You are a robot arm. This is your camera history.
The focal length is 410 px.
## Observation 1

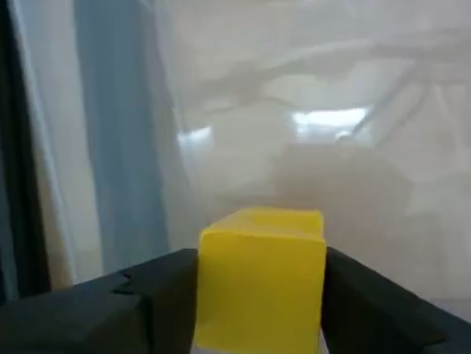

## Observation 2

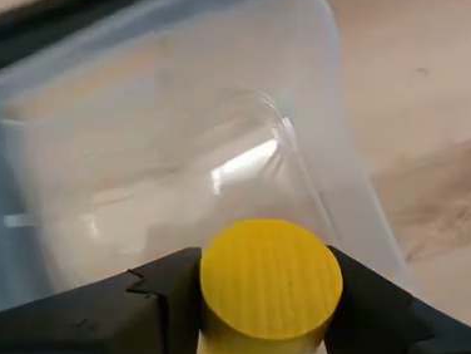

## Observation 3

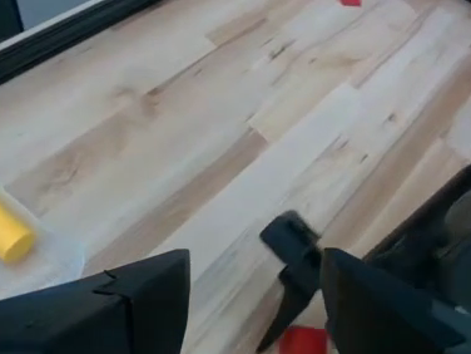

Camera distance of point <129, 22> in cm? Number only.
47.8
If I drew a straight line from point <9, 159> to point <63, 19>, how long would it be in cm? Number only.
17.6
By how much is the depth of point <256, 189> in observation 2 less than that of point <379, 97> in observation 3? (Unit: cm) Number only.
33.7
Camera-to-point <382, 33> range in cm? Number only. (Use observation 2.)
18.7
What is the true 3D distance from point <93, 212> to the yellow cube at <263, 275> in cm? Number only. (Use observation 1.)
10.2
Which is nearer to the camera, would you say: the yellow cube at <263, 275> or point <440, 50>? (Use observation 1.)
yellow cube at <263, 275>
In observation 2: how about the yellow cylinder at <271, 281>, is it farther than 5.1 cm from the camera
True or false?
True.
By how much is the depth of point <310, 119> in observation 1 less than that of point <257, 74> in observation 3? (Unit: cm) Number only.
32.9
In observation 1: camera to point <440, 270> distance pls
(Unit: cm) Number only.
15.2
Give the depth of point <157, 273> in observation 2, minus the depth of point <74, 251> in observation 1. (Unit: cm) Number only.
-8.5
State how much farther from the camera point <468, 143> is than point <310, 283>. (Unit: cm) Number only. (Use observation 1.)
5.9
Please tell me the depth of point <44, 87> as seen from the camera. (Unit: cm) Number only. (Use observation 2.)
18.9
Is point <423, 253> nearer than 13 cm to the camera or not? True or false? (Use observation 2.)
False.
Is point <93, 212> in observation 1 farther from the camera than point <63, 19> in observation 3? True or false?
False.
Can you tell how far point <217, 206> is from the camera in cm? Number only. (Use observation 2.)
18.5
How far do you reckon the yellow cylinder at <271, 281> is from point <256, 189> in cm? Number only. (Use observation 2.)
10.1
